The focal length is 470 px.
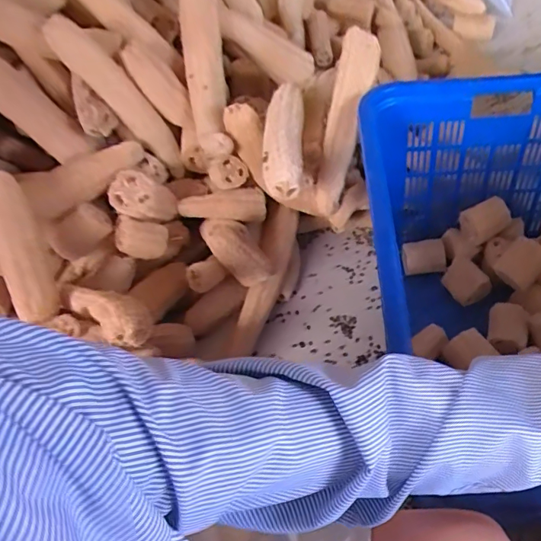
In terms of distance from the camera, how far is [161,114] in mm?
1148

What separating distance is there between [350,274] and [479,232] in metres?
0.33

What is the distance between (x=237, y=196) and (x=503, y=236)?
619mm

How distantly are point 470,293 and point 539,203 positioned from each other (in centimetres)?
31.5

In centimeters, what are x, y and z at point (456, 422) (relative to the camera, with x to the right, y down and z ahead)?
(11.6, 9.5, 26.9)

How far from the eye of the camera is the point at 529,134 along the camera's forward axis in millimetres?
986

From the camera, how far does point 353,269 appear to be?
1.19 m

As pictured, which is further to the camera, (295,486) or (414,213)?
(414,213)

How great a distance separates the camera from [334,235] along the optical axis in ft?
4.16

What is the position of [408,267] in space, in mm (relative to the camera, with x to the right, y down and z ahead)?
(338, -7, 1113)

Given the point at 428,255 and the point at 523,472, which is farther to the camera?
the point at 428,255

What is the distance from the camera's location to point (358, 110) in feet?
3.21

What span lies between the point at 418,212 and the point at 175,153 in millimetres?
589

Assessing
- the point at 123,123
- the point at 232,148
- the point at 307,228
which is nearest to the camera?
the point at 232,148

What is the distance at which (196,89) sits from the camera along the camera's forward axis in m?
1.14

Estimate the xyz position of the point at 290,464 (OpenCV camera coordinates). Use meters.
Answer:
(0.012, 0.114, 0.266)

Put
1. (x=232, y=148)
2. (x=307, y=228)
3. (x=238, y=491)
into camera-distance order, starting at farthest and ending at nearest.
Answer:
(x=307, y=228)
(x=232, y=148)
(x=238, y=491)

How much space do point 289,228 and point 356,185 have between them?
0.636 feet

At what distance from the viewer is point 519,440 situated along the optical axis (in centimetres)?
26.5

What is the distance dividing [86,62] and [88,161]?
0.619 ft

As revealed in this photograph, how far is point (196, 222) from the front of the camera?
1.17 meters

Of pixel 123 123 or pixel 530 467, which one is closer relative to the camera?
pixel 530 467

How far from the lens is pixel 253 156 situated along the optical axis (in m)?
1.03
